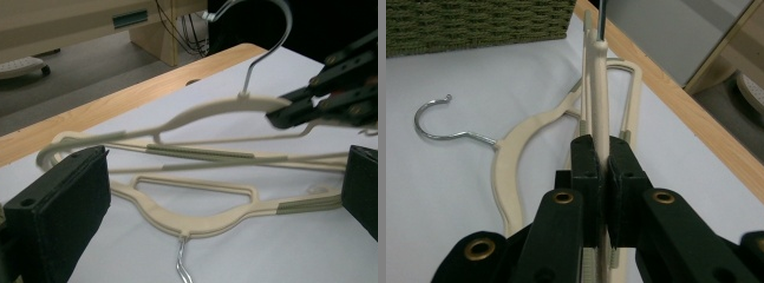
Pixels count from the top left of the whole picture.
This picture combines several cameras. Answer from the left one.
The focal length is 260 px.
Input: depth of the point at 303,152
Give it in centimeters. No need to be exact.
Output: 36 cm
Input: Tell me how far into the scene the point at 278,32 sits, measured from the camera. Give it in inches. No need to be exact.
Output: 47 in
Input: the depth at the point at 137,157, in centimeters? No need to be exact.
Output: 36 cm
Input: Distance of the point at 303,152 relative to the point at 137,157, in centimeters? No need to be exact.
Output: 23 cm
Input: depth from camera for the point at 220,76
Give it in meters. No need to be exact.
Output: 0.51 m
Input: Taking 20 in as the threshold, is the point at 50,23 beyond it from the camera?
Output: yes
